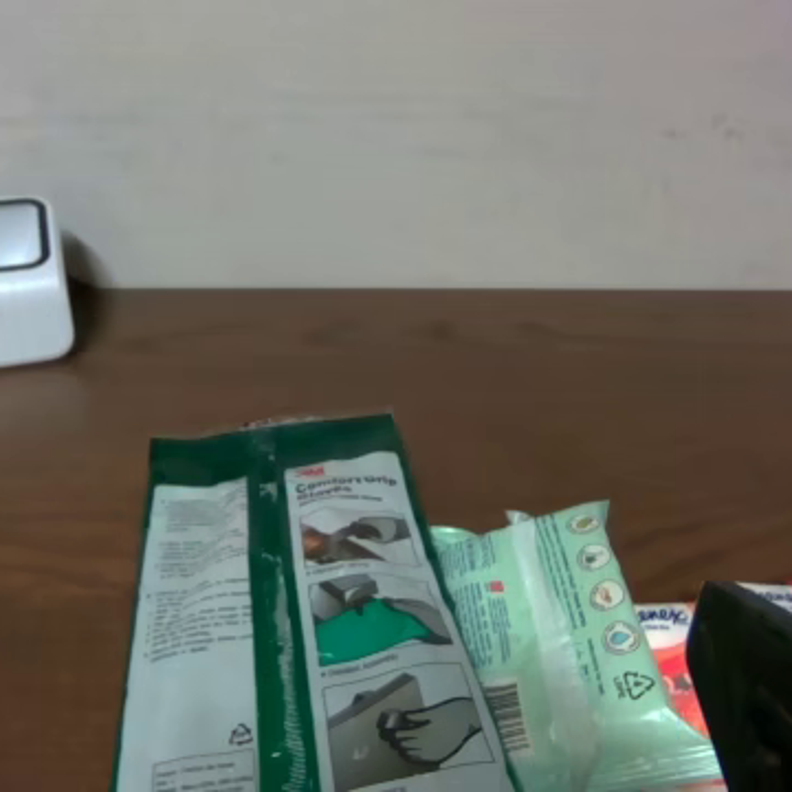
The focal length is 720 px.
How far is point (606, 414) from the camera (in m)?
0.450
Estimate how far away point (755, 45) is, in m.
0.512
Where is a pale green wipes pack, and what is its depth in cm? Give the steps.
Location: (595, 733)
Edges: (484, 688), (639, 629)
Size in the image = √((639 - 484)² + (688 - 629)²) = 166 px
Actual size ≈ 5.7 cm
Distance from the camera = focal length × actual size / size in the image = 720 × 5.7 / 166 = 24.7 cm
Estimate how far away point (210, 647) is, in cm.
27.6
